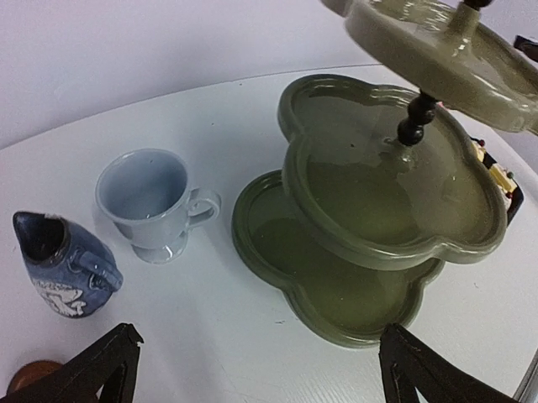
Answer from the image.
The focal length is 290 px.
To line up with the cup near <145, 193>, the gripper must shift left.
From the fingertips, the distance to the small blue jug comes to 19.5 centimetres.
In the pointing direction, the distance still to close between the jaws and the cup near <145, 193> is 19.2 centimetres.
